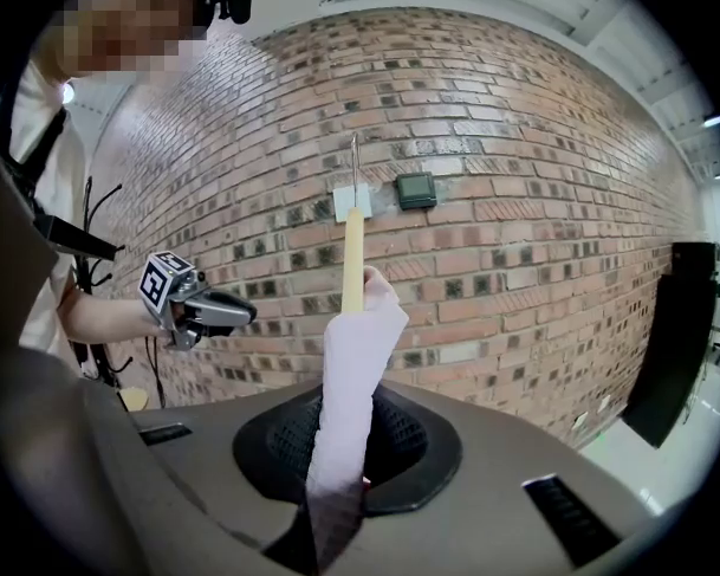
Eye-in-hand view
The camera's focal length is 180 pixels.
Q: what depth is the spot at <299, 228> at
I need it in meters. Leave out the unit.
A: 0.455
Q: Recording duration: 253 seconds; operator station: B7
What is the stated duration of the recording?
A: 253 seconds
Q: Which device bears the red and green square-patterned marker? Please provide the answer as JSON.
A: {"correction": "The square-patterned marker is black and white, not red and green.", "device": "the grey and black gripper-like device on the left"}
Q: How far does the spot @ <356, 358> sit from the spot at <367, 321> (meters)? Leave out the unit.
A: 0.020
Q: Could you tell me how far apart the spot at <324, 219> and the spot at <299, 228> really are (meters)? Leave out the unit.
A: 0.075
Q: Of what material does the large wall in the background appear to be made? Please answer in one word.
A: Brick
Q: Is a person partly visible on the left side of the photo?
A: Yes, partly visible.
